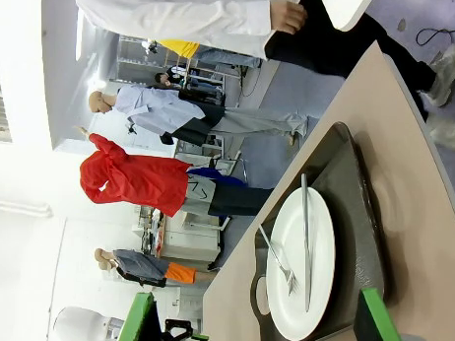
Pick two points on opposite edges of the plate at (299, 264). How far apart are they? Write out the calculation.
Physical size ≈ 21.7 cm
Edges: (297, 339), (302, 210)
Size in pixels = √((302 − 297)² + (339 − 210)²) = 129 px
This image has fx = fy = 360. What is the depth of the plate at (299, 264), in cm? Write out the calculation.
Distance from the camera = focal length × physical size ÷ size in pixels = 360 × 21.7 ÷ 129 = 60.6 cm
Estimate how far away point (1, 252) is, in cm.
450.3
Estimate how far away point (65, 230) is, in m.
5.14
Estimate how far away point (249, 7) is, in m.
0.78
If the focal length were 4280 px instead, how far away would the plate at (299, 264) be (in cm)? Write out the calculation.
Distance from the camera = focal length × physical size ÷ size in pixels = 4280 × 21.7 ÷ 129 = 720.0 cm
